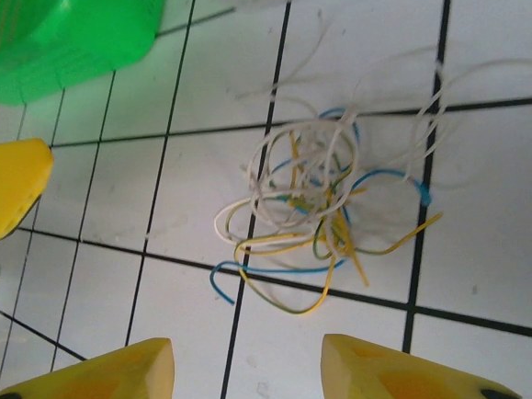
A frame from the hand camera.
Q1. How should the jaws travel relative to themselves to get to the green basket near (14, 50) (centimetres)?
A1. 17.7 cm to the left, then 6.7 cm up, then 24.1 cm forward.

